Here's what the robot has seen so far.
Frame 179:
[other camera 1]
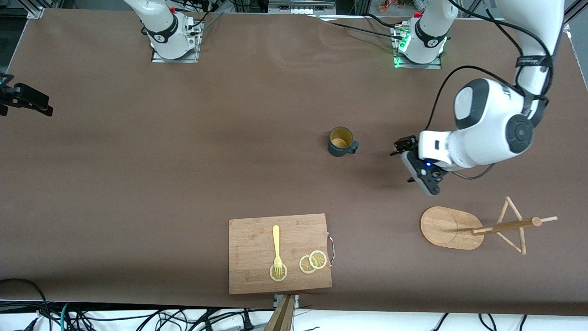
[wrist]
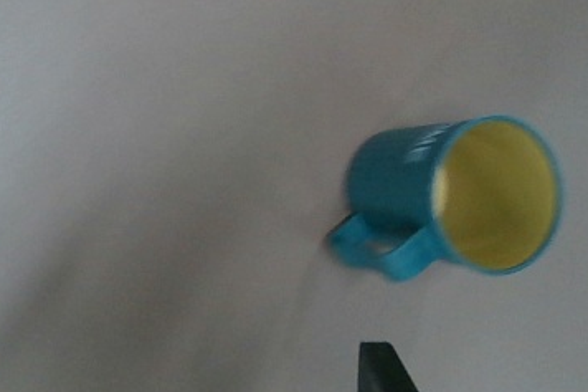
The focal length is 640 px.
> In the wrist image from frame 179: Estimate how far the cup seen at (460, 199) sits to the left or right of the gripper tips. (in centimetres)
16.8cm right
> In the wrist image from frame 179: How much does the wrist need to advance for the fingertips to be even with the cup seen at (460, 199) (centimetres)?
24.2cm
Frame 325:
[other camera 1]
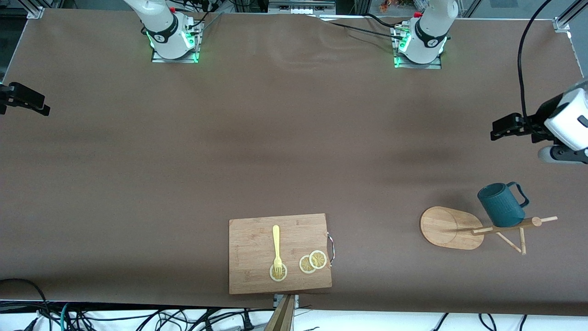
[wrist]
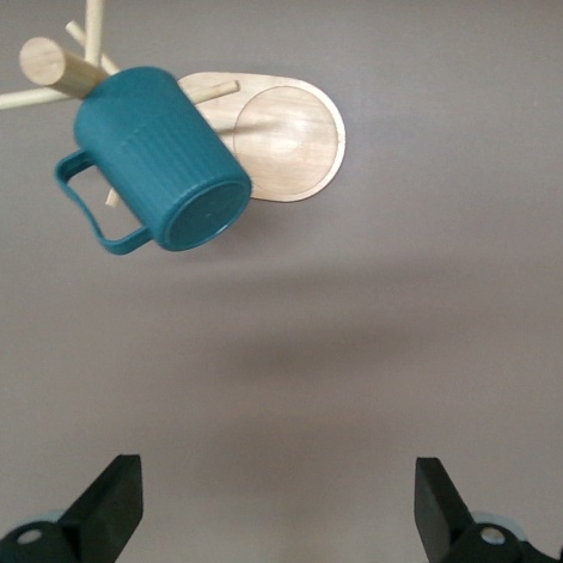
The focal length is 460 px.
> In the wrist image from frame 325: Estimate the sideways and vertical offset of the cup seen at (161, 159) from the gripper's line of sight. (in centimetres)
7.9cm left, 13.1cm up
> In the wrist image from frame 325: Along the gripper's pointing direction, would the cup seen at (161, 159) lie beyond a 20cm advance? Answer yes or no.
no
